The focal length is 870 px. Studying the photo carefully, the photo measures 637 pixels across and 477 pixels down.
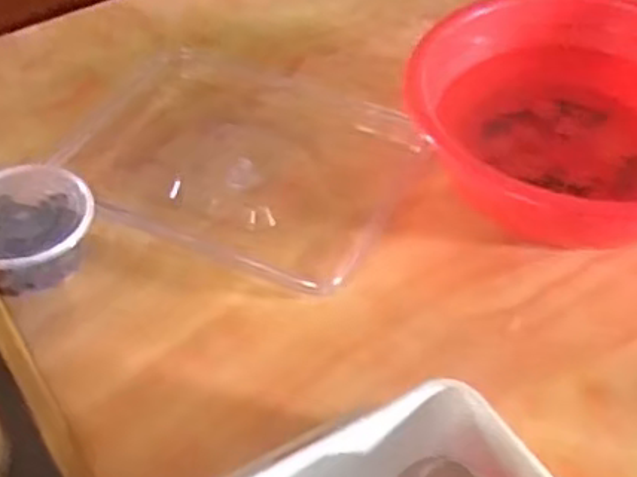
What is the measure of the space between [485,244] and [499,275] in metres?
0.038

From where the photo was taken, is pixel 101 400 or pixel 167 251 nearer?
pixel 101 400

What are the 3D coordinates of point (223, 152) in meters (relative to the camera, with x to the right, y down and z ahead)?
(-0.088, -0.080, 0.812)

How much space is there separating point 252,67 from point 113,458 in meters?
0.443

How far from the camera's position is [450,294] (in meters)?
0.701

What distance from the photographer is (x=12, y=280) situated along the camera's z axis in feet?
2.263

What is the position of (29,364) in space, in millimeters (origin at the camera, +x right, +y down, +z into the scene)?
(-217, 95, 645)

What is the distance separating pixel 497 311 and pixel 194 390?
0.244 m

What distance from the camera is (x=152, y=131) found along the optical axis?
830mm

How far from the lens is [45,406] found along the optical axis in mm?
623

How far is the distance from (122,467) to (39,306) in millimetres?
155

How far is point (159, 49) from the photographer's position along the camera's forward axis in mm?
891

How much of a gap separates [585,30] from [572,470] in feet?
1.327

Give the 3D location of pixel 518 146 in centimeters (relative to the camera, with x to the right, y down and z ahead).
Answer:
(17.7, -8.2, 78.8)

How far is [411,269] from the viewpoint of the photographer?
2.347 feet

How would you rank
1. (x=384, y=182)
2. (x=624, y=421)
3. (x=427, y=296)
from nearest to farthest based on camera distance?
(x=624, y=421) → (x=427, y=296) → (x=384, y=182)

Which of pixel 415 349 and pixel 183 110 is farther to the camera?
pixel 183 110

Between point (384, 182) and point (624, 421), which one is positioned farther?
point (384, 182)

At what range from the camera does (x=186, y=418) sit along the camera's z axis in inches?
25.02

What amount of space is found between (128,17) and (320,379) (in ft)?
1.610

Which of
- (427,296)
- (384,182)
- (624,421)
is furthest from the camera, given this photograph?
(384,182)

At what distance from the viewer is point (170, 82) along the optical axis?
2.840 ft

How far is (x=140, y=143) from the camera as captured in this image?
821mm
